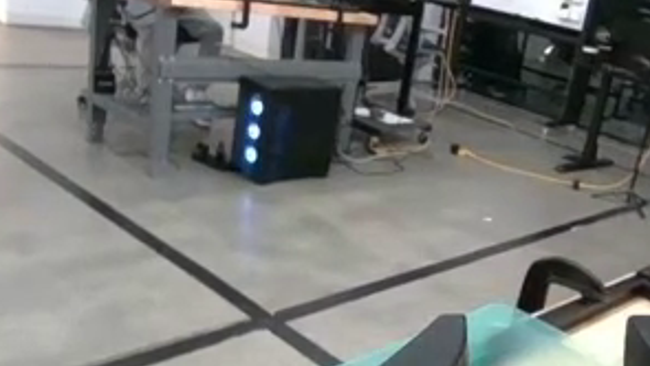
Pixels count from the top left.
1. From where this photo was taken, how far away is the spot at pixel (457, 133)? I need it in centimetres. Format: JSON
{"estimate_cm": 480.1}
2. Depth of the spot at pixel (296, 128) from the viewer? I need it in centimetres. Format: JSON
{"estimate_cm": 353.1}
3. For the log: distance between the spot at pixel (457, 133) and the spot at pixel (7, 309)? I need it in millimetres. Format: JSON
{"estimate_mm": 3196}
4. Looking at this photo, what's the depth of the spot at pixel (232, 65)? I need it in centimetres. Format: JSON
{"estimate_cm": 350.2}
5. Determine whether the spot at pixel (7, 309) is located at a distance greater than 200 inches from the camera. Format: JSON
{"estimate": false}
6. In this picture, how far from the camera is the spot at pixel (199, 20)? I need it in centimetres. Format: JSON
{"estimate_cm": 354.6}
